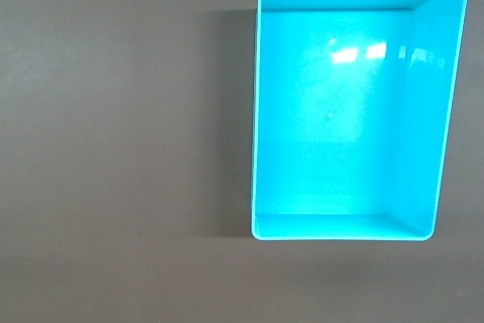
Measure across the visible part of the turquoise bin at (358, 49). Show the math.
Real size ~ 25.0 cm
Edges: (255, 103), (449, 108)
Apparent size = sqrt((449 - 255)**2 + (108 - 103)**2) = 194 px
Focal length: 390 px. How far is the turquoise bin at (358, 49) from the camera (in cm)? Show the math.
Distance from the camera = focal length * real size / apparent size = 390 * 25.0 / 194 = 50.3 cm
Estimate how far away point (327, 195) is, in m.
0.61
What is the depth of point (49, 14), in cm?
55.8
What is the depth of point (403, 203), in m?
0.57
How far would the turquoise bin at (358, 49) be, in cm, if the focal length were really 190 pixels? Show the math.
Distance from the camera = focal length * real size / apparent size = 190 * 25.0 / 194 = 24.5 cm
